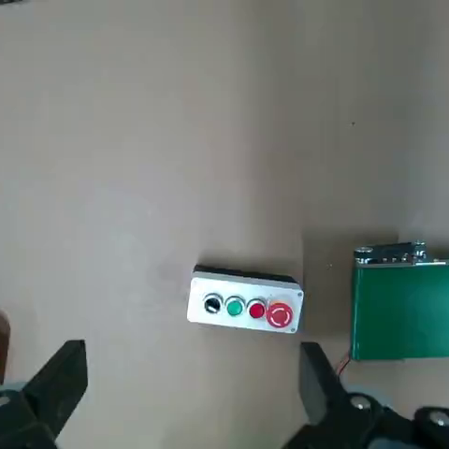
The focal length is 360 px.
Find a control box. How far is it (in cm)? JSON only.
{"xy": [230, 298], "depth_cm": 54.0}
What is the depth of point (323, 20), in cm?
53.6
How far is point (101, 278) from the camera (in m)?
0.61
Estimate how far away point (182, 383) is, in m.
0.64
